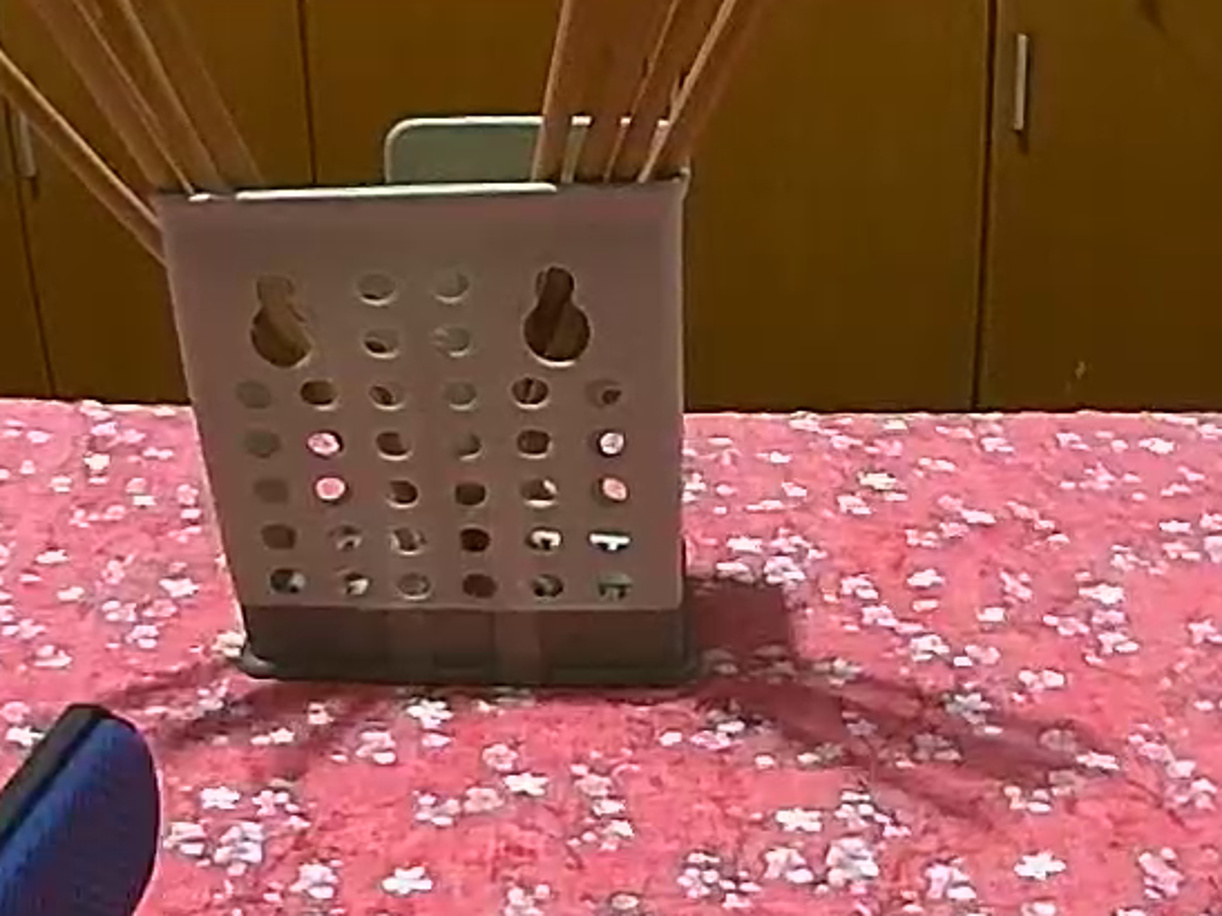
Compared to 6.7 centimeters, is the perforated beige utensil holder wider? (yes/no)
Yes.
How far apart, point to point, are the perforated beige utensil holder at (430,378) and the wooden utensil at (555,115)?
It's about 7.5 centimeters.
